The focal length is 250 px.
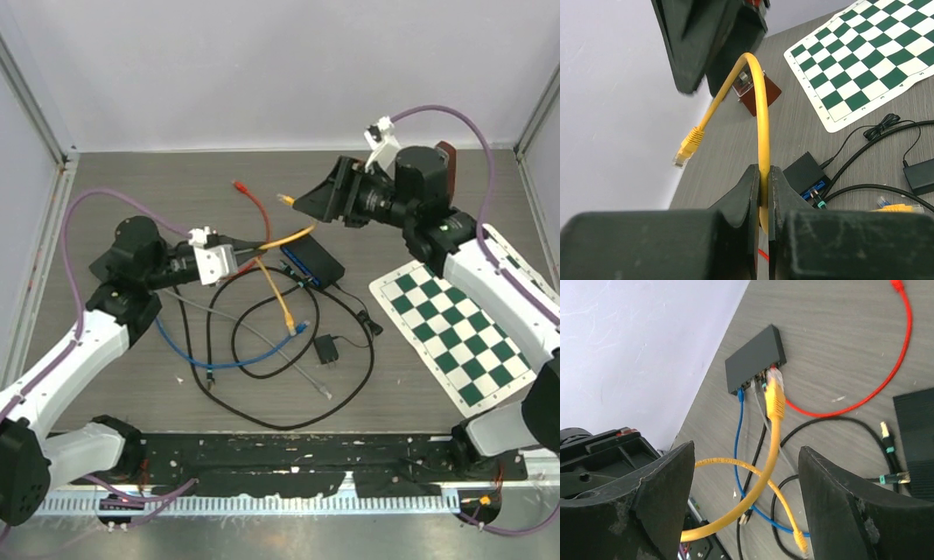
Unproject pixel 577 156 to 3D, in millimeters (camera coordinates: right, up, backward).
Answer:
(-333, -32, -523)

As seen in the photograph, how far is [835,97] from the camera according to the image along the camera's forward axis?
50.1 centimetres

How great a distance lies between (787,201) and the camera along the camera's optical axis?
9.0cm

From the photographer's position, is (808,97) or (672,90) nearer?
(808,97)

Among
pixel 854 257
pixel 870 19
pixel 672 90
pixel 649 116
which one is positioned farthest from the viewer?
pixel 672 90

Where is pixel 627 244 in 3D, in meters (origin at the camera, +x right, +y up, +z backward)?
(-0.015, -0.013, -0.032)

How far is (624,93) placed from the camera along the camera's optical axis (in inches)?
24.11

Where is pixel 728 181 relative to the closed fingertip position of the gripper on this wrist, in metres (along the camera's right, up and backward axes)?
(-0.050, -0.072, -0.412)

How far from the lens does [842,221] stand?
3.2 cm

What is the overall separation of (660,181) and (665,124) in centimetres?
14.8

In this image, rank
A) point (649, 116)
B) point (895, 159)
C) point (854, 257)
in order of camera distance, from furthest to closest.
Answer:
point (649, 116), point (895, 159), point (854, 257)

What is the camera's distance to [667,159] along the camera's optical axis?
67.4 centimetres

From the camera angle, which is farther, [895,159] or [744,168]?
[744,168]

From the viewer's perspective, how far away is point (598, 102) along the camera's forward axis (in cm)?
56.6

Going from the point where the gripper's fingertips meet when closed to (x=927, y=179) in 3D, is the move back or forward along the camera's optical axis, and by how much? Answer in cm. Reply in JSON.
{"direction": "forward", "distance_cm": 15.8}

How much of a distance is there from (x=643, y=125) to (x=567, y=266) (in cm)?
65.0

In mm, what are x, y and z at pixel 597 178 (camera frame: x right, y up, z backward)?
(-307, -79, -545)

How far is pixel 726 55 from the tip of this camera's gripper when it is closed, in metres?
0.134

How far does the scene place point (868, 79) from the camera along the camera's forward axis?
1.557 ft

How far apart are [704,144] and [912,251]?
0.675 meters

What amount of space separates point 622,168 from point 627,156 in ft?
0.102

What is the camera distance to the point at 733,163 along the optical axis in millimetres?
580

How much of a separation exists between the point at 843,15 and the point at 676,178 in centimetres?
60.2

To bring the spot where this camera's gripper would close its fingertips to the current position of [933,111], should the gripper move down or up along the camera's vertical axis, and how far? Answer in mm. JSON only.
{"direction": "up", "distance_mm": 64}

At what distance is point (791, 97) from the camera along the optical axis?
58.1 cm

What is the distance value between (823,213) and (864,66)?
543 millimetres

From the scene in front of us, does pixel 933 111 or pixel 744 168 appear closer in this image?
pixel 933 111
